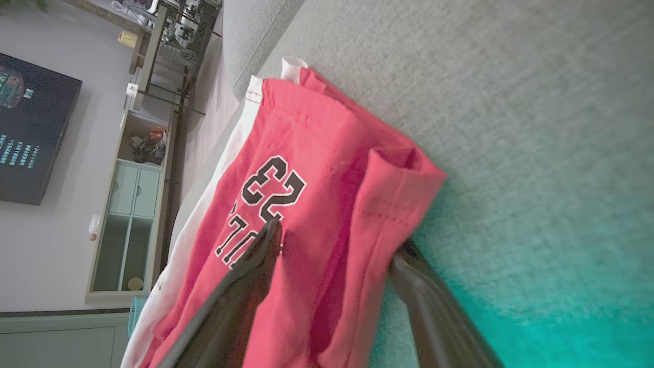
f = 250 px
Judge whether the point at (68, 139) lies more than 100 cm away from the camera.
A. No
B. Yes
B
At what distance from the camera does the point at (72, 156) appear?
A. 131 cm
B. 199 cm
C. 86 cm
B
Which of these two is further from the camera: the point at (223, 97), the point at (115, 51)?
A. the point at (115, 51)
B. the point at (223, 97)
A
